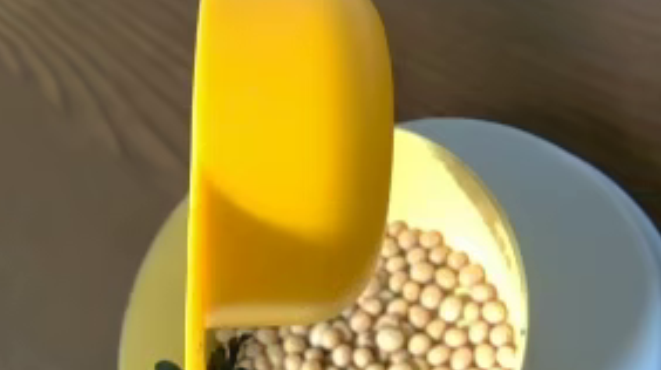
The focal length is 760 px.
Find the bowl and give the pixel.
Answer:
[495,237]

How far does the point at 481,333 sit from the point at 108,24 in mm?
329

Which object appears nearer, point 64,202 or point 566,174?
point 566,174

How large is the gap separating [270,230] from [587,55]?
241 millimetres

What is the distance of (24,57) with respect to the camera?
48.9cm

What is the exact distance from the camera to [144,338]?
23.4cm

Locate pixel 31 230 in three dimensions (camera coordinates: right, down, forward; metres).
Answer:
(-0.165, 0.026, 0.399)

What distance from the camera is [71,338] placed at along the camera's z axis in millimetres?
351

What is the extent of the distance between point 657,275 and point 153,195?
0.752 ft

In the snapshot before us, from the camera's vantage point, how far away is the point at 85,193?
396 mm

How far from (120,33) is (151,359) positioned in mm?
274

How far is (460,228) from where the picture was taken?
0.236 meters

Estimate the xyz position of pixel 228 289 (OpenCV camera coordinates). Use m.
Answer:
(-0.013, 0.014, 0.098)

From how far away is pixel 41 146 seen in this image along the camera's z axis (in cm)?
43.3

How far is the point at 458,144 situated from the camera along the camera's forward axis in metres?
0.267

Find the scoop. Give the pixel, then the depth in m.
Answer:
(291, 146), 0.101 m

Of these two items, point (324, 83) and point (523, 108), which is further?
point (523, 108)

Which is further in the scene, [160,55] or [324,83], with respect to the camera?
[160,55]

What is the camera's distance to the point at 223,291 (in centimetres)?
9.8
